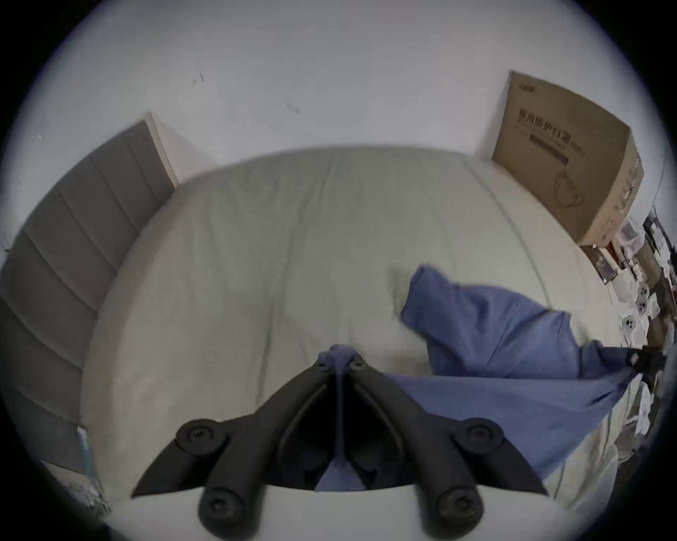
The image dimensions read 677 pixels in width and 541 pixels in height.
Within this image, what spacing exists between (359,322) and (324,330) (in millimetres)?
46

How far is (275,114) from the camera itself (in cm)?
55.5

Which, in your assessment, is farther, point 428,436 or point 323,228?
point 323,228

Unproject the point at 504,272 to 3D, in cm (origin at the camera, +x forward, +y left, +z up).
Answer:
(28.8, -30.4, -0.2)

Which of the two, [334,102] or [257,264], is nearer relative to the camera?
[257,264]

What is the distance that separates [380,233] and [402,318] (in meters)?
0.17

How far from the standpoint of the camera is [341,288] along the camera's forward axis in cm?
28.7

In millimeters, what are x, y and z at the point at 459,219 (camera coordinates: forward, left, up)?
(377, -264, 112)

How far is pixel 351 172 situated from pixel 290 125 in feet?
1.13

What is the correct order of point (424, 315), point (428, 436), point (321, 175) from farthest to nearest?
point (321, 175)
point (424, 315)
point (428, 436)

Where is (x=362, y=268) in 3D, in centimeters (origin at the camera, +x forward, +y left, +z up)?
(30.7, -3.6, 0.4)

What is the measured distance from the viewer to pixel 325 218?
38.7 cm

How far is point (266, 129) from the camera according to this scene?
595 mm

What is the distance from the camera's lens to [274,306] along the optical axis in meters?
0.27

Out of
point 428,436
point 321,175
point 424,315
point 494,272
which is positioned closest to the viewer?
point 428,436

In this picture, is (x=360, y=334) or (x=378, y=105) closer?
(x=360, y=334)

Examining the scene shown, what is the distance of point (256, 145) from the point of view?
0.64 meters

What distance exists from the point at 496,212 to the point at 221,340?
25.47 inches

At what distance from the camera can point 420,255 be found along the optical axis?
12.59 inches

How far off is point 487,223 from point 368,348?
39.4cm

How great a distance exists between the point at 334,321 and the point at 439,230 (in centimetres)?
26.9

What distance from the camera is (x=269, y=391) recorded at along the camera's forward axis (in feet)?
0.66

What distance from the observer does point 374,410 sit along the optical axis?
2.54 inches
